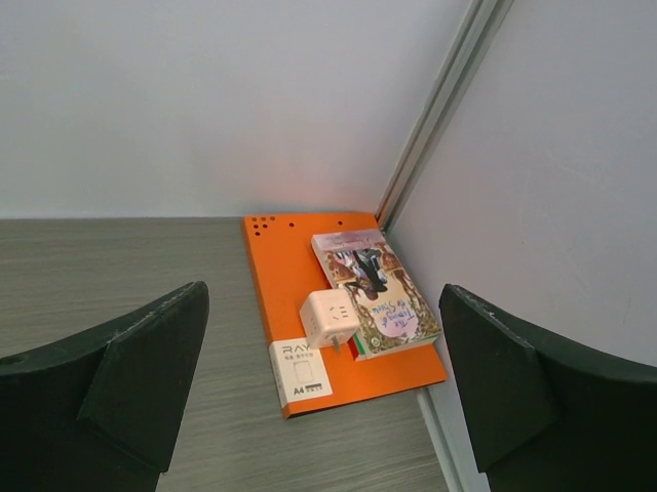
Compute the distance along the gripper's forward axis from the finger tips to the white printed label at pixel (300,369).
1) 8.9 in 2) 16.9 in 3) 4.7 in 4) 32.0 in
3
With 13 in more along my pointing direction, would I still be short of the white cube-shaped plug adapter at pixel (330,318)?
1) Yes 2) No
2
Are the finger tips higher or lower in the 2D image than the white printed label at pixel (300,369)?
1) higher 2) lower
1
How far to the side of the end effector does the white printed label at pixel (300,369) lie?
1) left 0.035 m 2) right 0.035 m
1
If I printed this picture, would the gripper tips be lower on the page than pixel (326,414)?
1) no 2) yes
1
